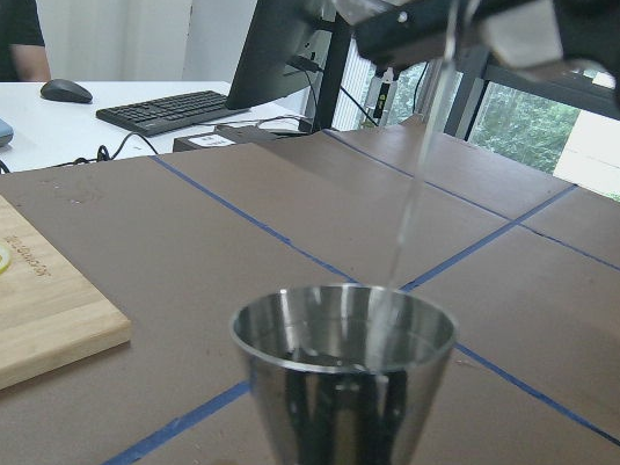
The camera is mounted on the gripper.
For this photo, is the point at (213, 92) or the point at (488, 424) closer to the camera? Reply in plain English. Of the point at (213, 92) and the point at (488, 424), the camera is closer to the point at (488, 424).
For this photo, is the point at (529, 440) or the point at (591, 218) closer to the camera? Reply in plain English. Of the point at (529, 440) and the point at (591, 218), the camera is closer to the point at (529, 440).
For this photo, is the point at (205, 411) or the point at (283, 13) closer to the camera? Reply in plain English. Of the point at (205, 411) and the point at (283, 13), the camera is closer to the point at (205, 411).
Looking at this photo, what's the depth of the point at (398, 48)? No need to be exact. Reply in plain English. The camera sees the point at (398, 48) at a depth of 11cm.
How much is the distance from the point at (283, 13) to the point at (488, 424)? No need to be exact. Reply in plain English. The point at (283, 13) and the point at (488, 424) are 75cm apart.
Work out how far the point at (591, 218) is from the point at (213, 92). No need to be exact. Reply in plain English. The straight-line distance between the point at (591, 218) and the point at (213, 92) is 99cm.
